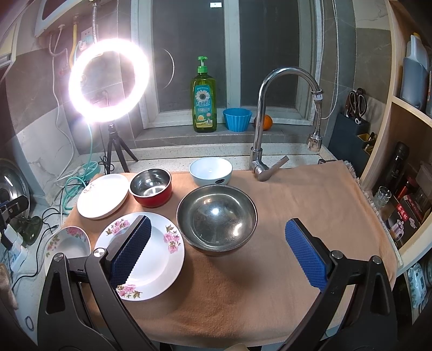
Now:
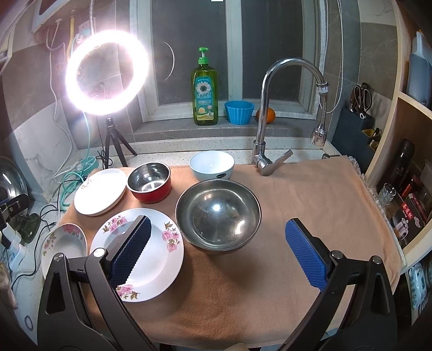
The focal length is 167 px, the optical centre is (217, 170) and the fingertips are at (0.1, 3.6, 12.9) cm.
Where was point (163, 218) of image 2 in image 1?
[164, 221]
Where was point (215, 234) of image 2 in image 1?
[214, 236]
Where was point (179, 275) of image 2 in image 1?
[179, 275]
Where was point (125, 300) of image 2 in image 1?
[128, 299]
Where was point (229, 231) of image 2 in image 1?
[227, 233]
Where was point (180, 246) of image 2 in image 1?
[181, 247]
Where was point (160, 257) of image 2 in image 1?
[161, 258]
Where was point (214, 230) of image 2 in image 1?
[213, 232]
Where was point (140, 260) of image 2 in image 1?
[141, 260]
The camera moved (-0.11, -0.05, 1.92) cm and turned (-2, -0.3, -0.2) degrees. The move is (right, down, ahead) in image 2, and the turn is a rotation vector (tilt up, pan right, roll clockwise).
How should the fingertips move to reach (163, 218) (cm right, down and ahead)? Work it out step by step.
In image 1: (164, 221)
Lens distortion: small
Without the rotation = (164, 221) rotated by (2, 0.3, 0.2) degrees = (165, 214)
Disparity in y = 214 − 218 = -4 px, too small to triangulate
Estimated depth ≈ 31.4 cm
Right of the camera ≈ -10.8 cm
Down from the camera ≈ 9.5 cm
Offset = (right, down, depth) − fingertips = (-10.8, 9.5, 31.4) − (0.1, 3.6, 12.9) = (-10.9, 5.9, 18.5) cm
If I closed now, would that point be between the fingertips? no
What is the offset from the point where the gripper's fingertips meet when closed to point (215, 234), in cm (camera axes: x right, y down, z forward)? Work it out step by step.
In image 1: (214, 236)
Lens distortion: small
Without the rotation = (214, 236) rotated by (2, 0.3, 0.2) degrees = (215, 229)
Disparity in y = 229 − 234 = -5 px, too small to triangulate
Estimated depth ≈ 27.4 cm
Right of the camera ≈ -0.3 cm
Down from the camera ≈ 11.0 cm
Offset = (right, down, depth) − fingertips = (-0.3, 11.0, 27.4) − (0.1, 3.6, 12.9) = (-0.4, 7.4, 14.5) cm
If I closed now, would that point be between the fingertips? no
